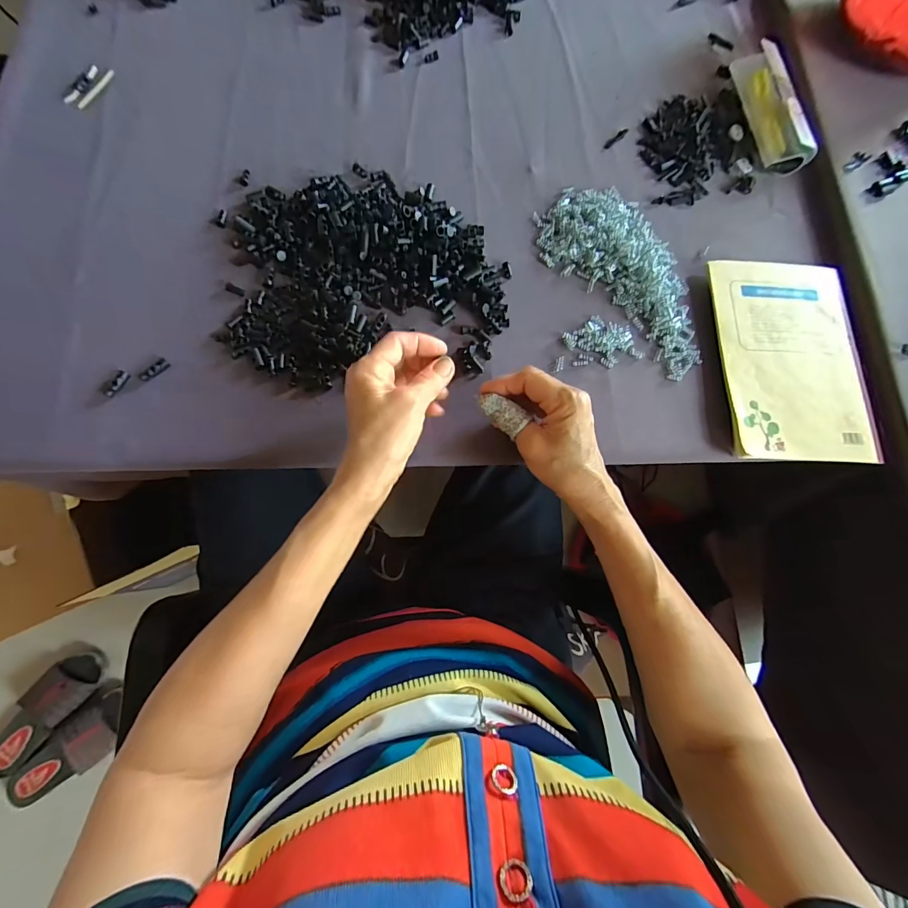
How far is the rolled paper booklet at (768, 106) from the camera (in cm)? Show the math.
Endpoints: (748, 55), (795, 171)
Real span ≈ 14.3 cm
Apparent span = √((795 − 748)² + (171 − 55)²) = 125 px
Focal length ≈ 400 px
Distance = focal length × real span ÷ apparent span = 400 × 14.3 ÷ 125 = 45.8 cm
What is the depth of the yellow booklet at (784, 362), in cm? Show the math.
Endpoints: (778, 263), (810, 461)
Real span ≈ 19.1 cm
Apparent span = √((810 − 778)² + (461 − 263)²) = 201 px
Distance = focal length × real span ÷ apparent span = 400 × 19.1 ÷ 201 = 38.0 cm
